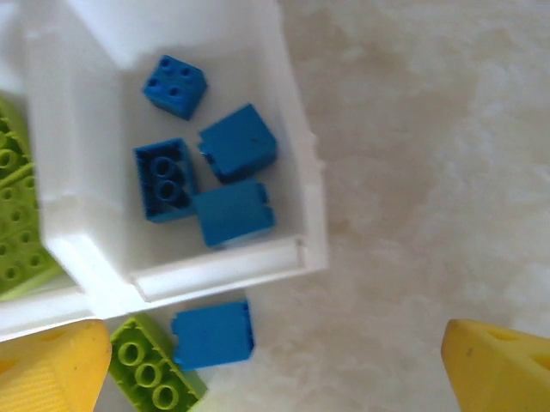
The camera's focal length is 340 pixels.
To center the lime brick near (155,372) on the tool axis, the gripper moves 7.1 centimeters to the left and 10.1 centimeters down.
Counting only the direction the gripper points, the lime brick near (155,372) is ahead of the jaw tips by 6.9 centimeters.
The approach-axis offset between the TCP and the loose blue brick near (212,335) is 7.1 centimeters.
Along the tool axis, the green bricks near (13,223) sits beyond the tool tip by 11.8 centimeters.
The loose blue brick near (212,335) lies to the gripper's left.
To bring the tool in line with the green bricks near (13,223), nudge it left.
